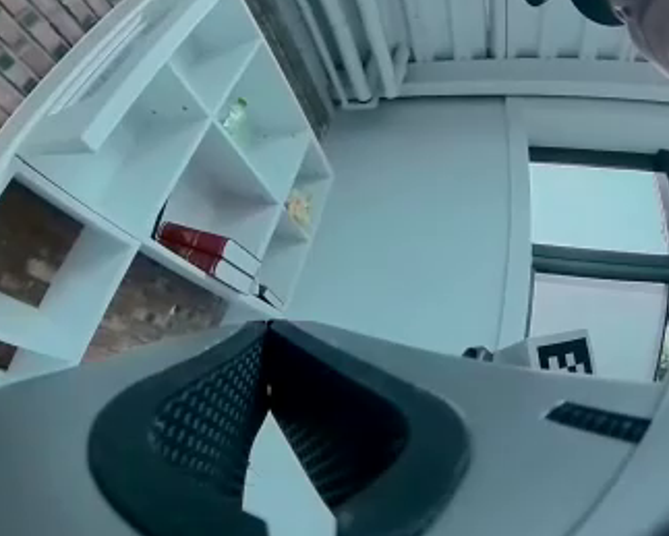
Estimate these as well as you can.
the camera and the point at (386,377) more than 6.3 cm apart? (Y/N)
Y

the camera and the point at (137,220) more than 27 cm apart? (Y/N)
Y

the camera and the point at (172,379) more than 10 cm apart? (Y/N)
N

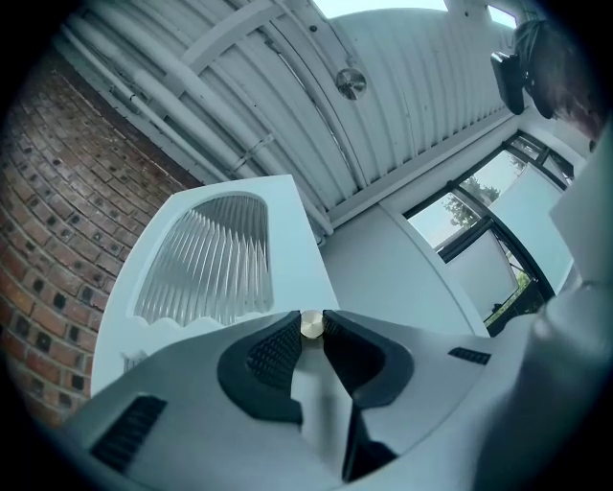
the camera and the point at (368,303) more than 62 cm apart? (Y/N)
Y

the camera and the point at (386,188) more than 80 cm apart? (Y/N)
Y

the camera and the point at (393,329) more than 3.5 cm apart? (Y/N)
Y

